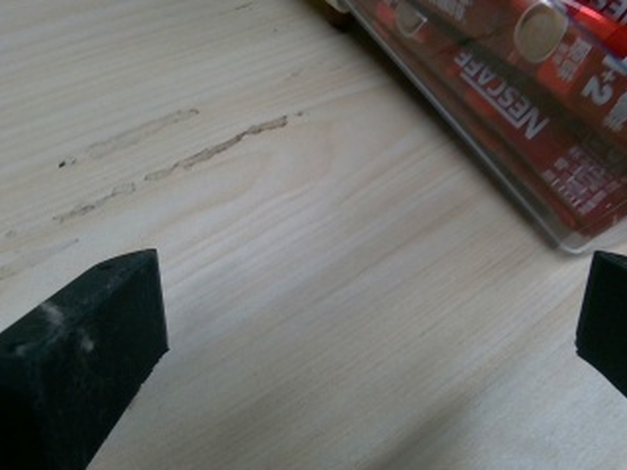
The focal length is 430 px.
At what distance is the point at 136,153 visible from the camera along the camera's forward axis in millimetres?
167

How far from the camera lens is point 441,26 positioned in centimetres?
14.2

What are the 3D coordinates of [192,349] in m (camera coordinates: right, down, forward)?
(-0.036, 0.034, 0.129)

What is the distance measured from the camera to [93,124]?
0.17 m

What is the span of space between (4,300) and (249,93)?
0.386 ft

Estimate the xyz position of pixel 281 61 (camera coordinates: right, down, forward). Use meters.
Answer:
(-0.015, -0.080, 0.196)

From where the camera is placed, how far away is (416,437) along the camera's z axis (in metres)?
0.12

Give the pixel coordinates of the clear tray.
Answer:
(604,235)

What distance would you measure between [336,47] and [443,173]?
0.09 metres

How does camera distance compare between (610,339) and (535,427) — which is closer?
(610,339)

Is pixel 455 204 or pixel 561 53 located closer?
pixel 561 53

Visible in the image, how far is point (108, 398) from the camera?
7.0 centimetres

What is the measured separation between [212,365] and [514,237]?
11.1 cm

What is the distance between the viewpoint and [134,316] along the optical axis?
77mm

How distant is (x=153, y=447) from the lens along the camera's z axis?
116 millimetres

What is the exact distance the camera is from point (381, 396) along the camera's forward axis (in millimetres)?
122

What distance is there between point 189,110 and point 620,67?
15.0 centimetres

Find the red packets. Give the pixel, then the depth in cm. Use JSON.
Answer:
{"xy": [545, 108], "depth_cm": 12.7}

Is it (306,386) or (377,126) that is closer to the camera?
(306,386)
